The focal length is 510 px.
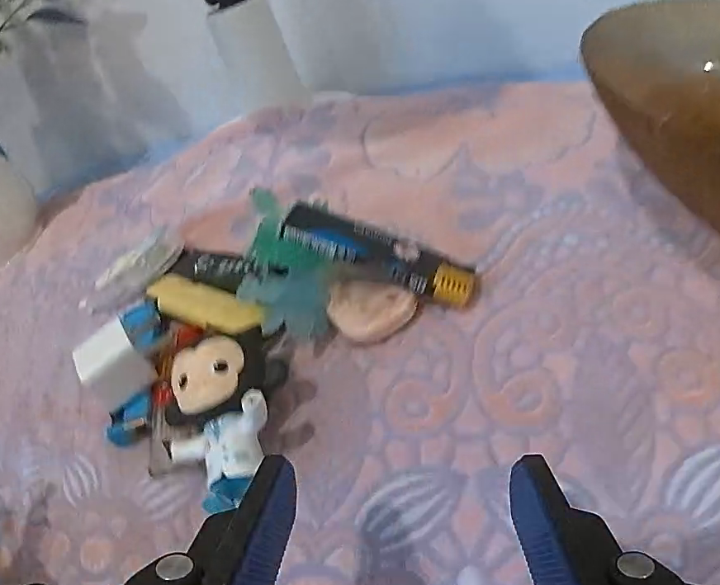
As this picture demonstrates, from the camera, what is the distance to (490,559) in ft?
0.426

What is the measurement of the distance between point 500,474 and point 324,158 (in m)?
0.212

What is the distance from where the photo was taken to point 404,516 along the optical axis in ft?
0.485

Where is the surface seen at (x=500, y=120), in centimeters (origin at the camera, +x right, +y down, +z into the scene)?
(8.5, -10.8, 29.4)

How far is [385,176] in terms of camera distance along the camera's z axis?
286mm

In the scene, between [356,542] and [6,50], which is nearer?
[356,542]

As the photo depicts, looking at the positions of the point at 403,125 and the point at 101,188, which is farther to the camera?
the point at 101,188

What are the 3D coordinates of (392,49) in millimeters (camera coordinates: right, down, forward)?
(24, -204, 391)

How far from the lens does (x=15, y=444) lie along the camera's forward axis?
0.227m

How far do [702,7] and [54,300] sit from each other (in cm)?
47.0

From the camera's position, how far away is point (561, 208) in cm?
22.8

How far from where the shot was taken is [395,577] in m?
0.134

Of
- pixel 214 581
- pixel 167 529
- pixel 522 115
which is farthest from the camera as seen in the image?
pixel 522 115

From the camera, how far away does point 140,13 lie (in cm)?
39.0

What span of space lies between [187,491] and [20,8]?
447 millimetres

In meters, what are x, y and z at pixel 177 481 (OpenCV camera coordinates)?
(-0.073, 0.072, 0.181)

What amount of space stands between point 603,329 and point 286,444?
0.125 metres

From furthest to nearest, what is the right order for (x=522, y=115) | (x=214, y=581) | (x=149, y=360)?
(x=522, y=115) → (x=149, y=360) → (x=214, y=581)

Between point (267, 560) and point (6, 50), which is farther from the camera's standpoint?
point (6, 50)

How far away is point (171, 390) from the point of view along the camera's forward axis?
0.666 ft

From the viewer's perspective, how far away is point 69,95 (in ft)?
1.510

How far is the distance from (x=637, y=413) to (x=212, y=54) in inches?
17.18

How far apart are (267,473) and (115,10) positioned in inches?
18.42
